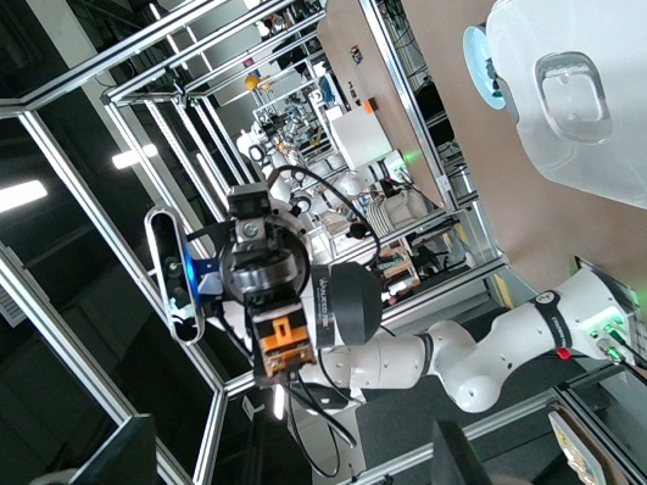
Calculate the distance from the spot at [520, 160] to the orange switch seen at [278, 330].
93.0 centimetres.

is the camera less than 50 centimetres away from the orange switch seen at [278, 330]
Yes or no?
Yes.

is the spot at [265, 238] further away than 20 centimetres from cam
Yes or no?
Yes.

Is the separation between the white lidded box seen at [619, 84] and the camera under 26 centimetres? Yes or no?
No.

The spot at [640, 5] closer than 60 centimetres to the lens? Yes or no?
Yes.

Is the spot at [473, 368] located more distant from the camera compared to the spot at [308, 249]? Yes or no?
Yes.

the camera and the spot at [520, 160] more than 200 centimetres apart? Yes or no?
No.

